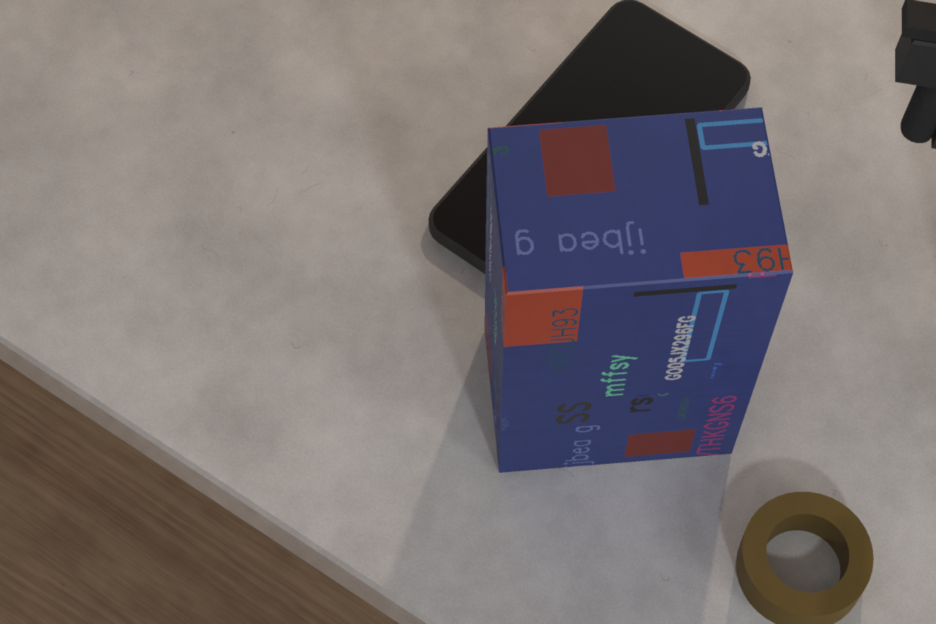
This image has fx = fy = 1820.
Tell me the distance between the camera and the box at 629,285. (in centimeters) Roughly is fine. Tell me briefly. About 60cm.
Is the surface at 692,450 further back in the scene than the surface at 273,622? No.
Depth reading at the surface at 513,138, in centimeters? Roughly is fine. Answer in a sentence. I'd say 62cm.
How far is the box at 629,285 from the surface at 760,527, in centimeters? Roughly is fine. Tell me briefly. Estimated: 16cm.
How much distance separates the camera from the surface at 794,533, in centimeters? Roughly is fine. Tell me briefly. Roughly 73cm.
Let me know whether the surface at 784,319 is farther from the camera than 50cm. Yes.
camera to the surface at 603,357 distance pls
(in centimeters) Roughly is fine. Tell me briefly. 65cm from the camera.
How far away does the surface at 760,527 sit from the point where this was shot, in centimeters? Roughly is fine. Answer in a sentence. I'd say 71cm.
